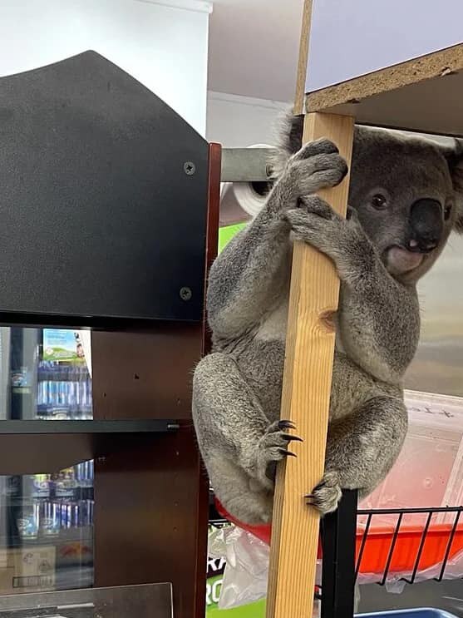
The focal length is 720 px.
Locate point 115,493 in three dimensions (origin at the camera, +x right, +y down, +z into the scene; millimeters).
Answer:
(-222, 354, 1372)

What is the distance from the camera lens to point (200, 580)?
3.38 feet

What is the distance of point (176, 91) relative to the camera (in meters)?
2.19

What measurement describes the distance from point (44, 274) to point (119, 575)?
0.69 m

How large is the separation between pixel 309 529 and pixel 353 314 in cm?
25

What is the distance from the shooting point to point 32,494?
8.12ft

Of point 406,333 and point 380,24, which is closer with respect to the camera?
point 380,24

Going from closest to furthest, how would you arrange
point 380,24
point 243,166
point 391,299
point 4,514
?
1. point 380,24
2. point 391,299
3. point 243,166
4. point 4,514

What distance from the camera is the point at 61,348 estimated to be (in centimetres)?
244

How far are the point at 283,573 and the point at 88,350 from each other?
4.34 ft

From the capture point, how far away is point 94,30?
6.88 ft

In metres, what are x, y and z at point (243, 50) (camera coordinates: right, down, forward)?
(0.04, -0.85, 2.37)

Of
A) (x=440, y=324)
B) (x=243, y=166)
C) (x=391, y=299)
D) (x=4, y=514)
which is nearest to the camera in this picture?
(x=391, y=299)

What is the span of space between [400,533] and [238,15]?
1618mm

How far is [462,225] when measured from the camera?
104cm

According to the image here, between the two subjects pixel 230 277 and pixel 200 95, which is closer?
pixel 230 277

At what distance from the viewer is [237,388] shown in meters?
0.93

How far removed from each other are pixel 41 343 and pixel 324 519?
1.85m

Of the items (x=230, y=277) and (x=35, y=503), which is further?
(x=35, y=503)

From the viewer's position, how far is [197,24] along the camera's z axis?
2162 mm

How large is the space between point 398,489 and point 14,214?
2.92 ft

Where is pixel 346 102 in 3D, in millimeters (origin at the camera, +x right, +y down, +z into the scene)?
(106, -190, 659)

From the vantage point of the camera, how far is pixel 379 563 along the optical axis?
112 cm
